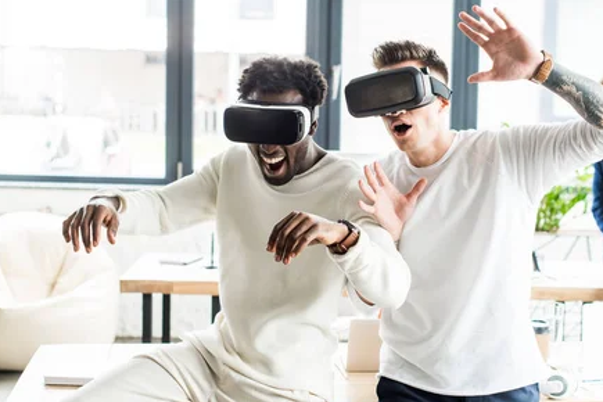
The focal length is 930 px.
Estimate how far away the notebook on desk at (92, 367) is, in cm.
229.5
